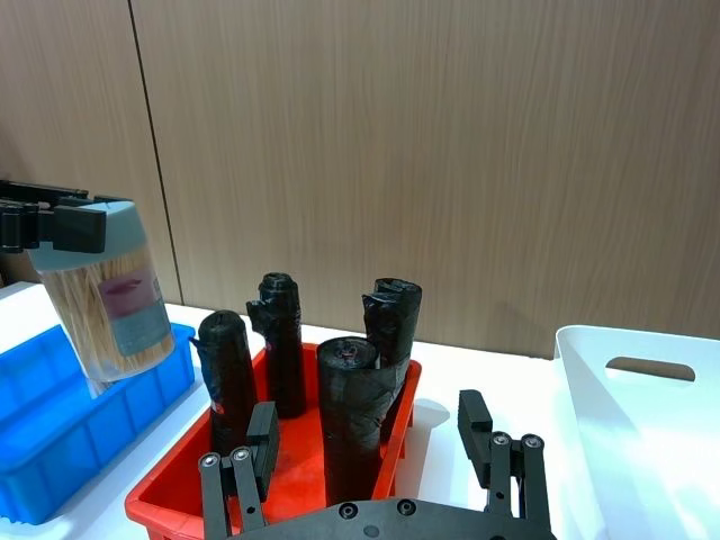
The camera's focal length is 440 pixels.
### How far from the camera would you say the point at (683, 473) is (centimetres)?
I'd estimate 40.9 centimetres.

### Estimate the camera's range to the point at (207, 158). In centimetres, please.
About 64.9 centimetres from the camera.

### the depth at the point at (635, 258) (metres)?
I'd estimate 0.516 metres.

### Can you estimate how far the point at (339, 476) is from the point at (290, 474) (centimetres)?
approx 10.2 centimetres

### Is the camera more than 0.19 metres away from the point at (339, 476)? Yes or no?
yes

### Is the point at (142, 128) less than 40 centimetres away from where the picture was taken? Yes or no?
no

